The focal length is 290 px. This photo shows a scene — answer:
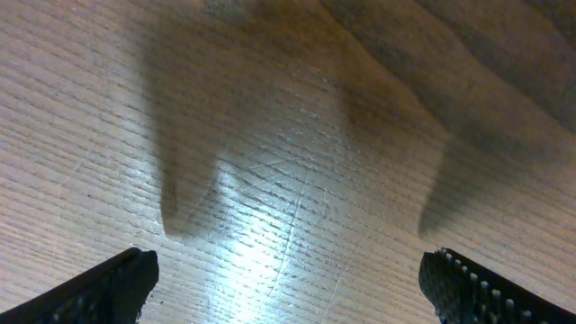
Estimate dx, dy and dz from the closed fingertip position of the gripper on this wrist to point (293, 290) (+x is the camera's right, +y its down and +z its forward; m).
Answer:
(0.002, 0.019, 0.025)

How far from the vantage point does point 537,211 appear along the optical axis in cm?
10.2

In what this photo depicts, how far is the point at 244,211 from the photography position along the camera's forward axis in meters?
0.105

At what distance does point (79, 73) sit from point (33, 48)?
13 mm

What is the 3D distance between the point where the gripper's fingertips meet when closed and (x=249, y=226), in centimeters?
2.1

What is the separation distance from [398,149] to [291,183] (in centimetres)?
3.7

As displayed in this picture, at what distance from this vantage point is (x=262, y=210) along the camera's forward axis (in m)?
0.104

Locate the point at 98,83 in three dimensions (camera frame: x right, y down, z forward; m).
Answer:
(-0.058, -0.024, 0.087)

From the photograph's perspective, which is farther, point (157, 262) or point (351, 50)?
point (157, 262)

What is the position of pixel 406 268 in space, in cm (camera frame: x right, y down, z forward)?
(4.6, 4.2, 11.4)

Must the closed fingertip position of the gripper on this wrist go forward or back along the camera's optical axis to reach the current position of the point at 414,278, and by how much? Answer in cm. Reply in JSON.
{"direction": "forward", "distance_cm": 2.1}

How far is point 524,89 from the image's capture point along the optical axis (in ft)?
0.279

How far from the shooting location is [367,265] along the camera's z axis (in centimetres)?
11.4

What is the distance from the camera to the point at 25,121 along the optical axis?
3.65 inches

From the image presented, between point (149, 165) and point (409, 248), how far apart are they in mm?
98

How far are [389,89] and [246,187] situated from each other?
0.182 ft

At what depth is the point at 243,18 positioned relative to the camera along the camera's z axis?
0.260ft

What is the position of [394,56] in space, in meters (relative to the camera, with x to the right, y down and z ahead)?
(0.030, -0.030, 0.082)

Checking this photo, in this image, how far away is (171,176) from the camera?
9.9 centimetres

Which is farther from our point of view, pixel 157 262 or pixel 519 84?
pixel 157 262

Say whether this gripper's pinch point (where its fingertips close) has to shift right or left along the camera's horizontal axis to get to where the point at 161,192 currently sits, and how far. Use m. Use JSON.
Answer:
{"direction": "left", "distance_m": 0.044}

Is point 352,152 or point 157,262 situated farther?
point 157,262

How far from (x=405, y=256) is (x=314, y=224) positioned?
38 mm

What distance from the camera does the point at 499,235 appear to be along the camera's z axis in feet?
0.350

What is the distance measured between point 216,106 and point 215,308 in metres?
0.088
